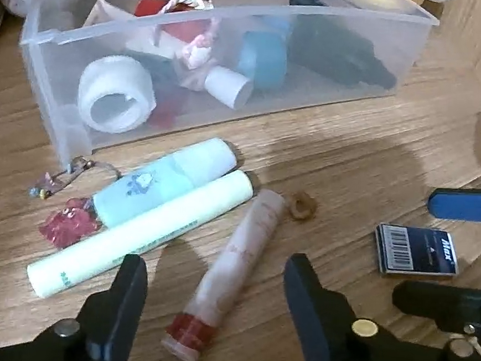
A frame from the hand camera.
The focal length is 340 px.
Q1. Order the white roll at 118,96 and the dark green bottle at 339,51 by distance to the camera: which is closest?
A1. The white roll.

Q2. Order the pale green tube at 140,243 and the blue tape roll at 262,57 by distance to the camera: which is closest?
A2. The pale green tube.

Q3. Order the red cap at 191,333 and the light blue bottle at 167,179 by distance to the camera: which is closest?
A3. The red cap.

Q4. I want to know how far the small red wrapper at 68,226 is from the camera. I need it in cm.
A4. 14.7 cm.

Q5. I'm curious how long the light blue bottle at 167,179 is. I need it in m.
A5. 0.075 m.

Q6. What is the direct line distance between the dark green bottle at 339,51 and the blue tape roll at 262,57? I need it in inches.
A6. 2.1 in.

